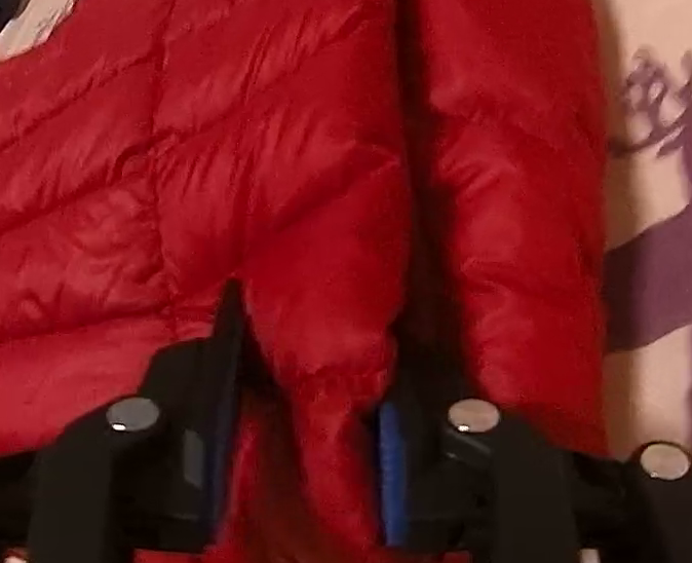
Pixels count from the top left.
What distance is the spot at pixel [344, 355] from the camera at? (Unit: cm) Answer in JSON.

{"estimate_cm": 9.4}

Which is the far one, the spot at pixel [506, 36] or the spot at pixel [328, 355]? Answer in JSON.

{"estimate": "spot at pixel [506, 36]"}

Estimate depth: the spot at pixel [564, 215]. (Unit: cm) Answer in JSON.

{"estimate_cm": 11.3}

What distance is there between the spot at pixel [344, 355] and the spot at pixel [441, 95]? (Unit: cm) Answer in JSON.

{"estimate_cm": 6.0}

